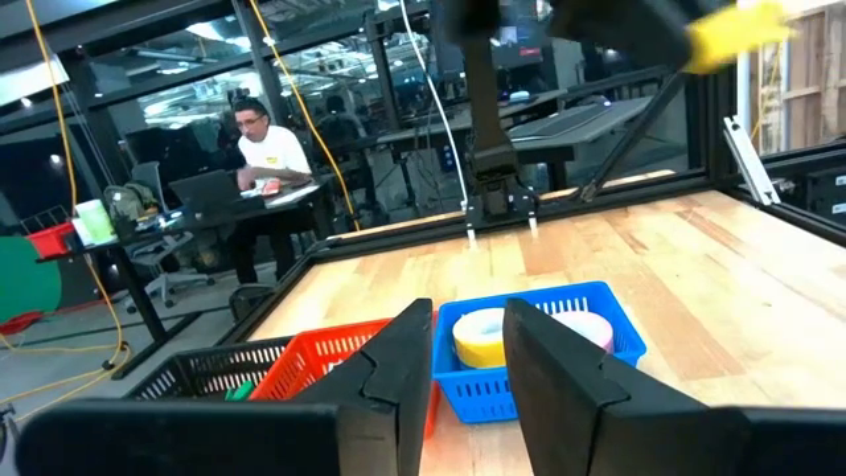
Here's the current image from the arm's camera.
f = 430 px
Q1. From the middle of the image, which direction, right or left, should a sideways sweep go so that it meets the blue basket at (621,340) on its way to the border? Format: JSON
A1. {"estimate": "right"}

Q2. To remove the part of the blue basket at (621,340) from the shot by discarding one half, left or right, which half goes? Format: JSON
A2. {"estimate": "right"}

